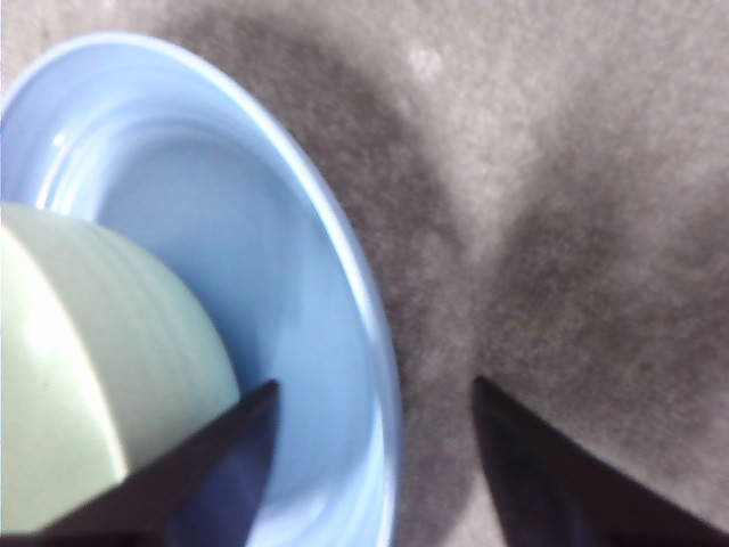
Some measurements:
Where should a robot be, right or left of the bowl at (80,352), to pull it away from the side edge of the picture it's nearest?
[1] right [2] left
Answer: 1
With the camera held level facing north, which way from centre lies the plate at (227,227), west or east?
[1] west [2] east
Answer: 1
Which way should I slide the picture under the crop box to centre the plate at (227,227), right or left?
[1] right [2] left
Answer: 1
